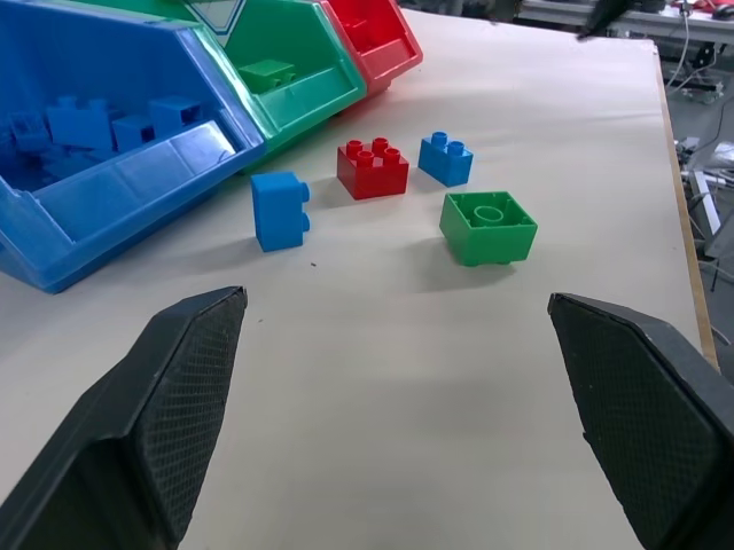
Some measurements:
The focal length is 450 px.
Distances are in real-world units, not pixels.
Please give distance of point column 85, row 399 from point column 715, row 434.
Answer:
roughly 83 mm
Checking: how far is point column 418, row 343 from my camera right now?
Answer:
roughly 169 mm
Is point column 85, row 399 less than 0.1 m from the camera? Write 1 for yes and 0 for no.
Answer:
1
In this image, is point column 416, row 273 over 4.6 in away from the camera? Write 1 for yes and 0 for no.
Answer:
1
